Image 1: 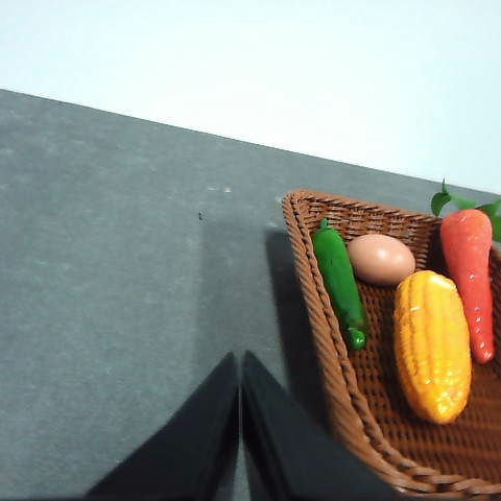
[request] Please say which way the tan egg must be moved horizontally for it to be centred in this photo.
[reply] left
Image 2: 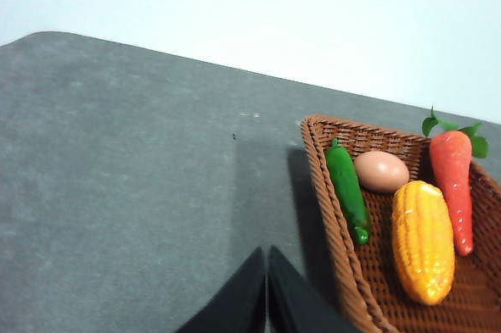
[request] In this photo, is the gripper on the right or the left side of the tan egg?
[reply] left
